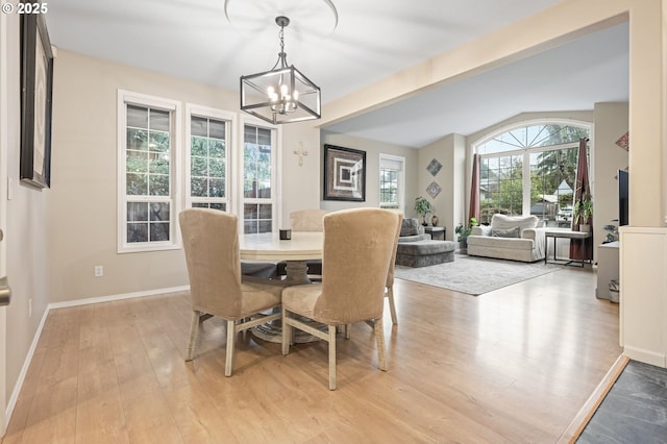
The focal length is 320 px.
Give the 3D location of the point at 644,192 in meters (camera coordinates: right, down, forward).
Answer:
(1.99, -0.19, 2.03)

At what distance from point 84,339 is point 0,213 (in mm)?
1430

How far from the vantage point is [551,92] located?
5270mm

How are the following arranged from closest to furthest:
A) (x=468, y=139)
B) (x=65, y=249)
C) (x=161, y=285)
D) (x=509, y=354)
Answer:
(x=509, y=354), (x=65, y=249), (x=161, y=285), (x=468, y=139)

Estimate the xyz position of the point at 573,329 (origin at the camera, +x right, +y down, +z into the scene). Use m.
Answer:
(1.95, 0.88, 2.58)

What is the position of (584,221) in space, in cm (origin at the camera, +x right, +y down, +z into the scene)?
(454, -1, 576)

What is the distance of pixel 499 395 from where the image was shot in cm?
166

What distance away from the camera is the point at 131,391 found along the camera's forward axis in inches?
66.3

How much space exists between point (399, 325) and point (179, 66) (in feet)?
11.7

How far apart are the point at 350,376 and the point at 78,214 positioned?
3.16 meters

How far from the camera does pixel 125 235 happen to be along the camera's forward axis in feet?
11.5

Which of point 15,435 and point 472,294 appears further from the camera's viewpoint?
point 472,294

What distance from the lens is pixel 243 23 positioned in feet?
8.86

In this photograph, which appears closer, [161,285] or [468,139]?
[161,285]

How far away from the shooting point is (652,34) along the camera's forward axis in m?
2.01

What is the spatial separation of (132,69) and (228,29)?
141 centimetres

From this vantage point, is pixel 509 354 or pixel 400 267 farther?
pixel 400 267

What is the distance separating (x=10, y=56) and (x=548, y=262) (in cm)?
737

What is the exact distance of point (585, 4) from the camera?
7.75ft

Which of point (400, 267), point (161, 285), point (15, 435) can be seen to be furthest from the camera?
point (400, 267)

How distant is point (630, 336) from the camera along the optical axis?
2.11 meters

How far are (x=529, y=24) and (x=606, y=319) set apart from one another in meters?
2.64

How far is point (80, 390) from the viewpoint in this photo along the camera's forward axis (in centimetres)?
169
